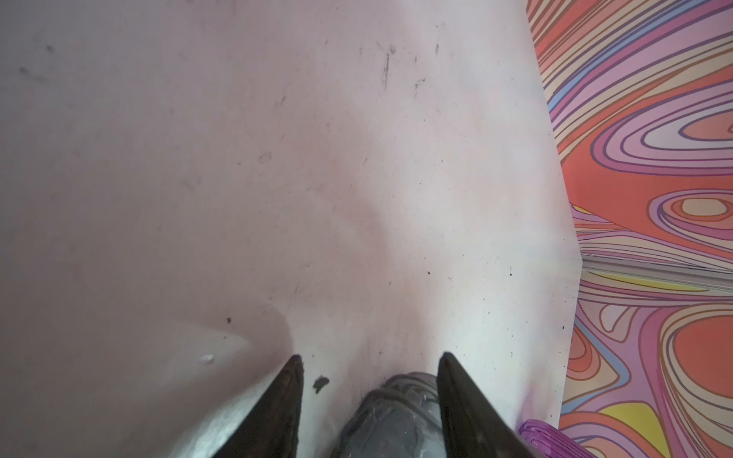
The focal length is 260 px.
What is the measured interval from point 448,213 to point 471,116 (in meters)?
0.075

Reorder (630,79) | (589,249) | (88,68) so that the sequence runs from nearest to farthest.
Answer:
(88,68), (630,79), (589,249)

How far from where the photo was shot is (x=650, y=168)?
419 mm

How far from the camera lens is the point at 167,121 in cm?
7.1

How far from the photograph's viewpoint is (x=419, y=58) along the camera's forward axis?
148 millimetres

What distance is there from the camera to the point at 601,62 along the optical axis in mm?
316

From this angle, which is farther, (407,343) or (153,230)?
(407,343)

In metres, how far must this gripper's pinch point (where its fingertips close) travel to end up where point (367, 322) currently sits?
0.038

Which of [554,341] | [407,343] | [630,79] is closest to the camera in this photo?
[407,343]

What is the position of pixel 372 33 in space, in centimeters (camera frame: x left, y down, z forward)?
(-0.2, -8.5, 12.2)

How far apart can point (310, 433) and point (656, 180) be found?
0.626 meters

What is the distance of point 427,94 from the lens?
155 mm

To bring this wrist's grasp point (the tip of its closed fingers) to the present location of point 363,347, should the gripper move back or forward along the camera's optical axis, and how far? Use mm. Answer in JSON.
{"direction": "forward", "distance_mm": 37}

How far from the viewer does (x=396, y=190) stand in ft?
0.460

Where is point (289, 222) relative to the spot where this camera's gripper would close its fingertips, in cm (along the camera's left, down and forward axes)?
(3.0, -5.2, 0.4)

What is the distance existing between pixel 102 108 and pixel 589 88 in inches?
19.04

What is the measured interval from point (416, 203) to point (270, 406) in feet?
0.384

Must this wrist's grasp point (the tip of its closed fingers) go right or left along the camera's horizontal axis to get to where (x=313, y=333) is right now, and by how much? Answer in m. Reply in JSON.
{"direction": "left", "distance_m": 0.023}

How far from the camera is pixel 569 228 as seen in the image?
20.52 inches

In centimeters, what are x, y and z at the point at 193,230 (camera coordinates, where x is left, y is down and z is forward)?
(5.3, 0.2, 7.7)

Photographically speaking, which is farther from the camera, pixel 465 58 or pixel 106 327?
pixel 465 58

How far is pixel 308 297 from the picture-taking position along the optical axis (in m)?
0.106

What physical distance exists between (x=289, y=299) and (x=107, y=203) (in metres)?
0.060

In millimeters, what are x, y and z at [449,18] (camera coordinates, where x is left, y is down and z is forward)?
(-52, -125, 167)

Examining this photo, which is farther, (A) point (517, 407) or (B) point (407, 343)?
(A) point (517, 407)

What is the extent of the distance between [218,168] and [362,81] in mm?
75

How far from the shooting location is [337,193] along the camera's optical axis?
11.3 centimetres
